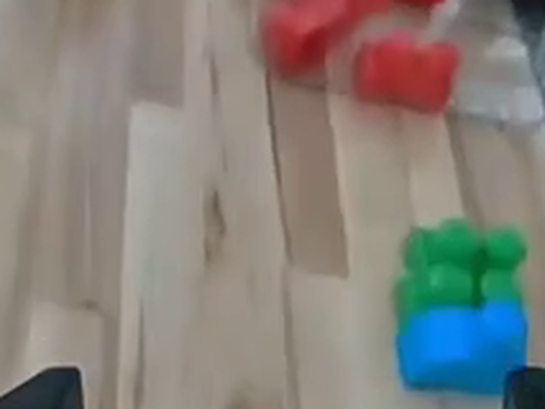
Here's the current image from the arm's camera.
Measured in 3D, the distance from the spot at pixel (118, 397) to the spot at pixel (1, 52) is 0.22 meters.
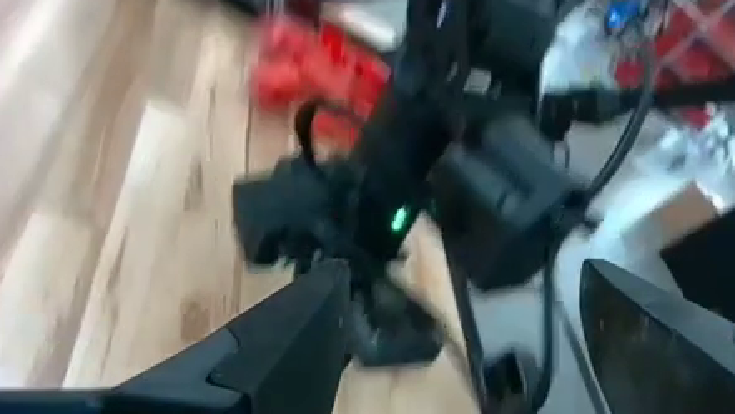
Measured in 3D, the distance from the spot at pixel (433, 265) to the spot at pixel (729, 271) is 3.40 meters.
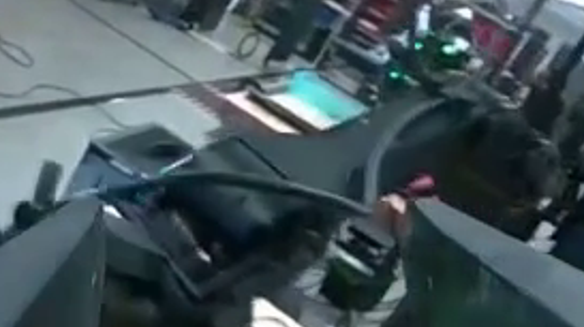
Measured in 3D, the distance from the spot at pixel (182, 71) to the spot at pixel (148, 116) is 1.05 meters.
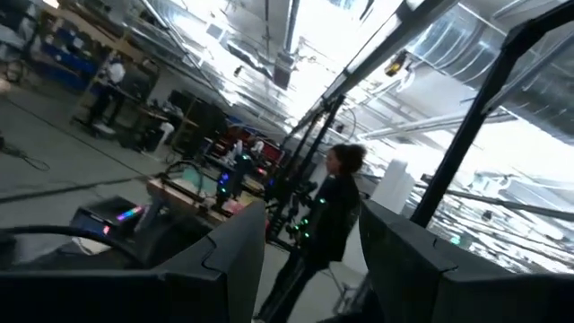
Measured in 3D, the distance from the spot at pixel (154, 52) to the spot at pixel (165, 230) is 4.49 meters.
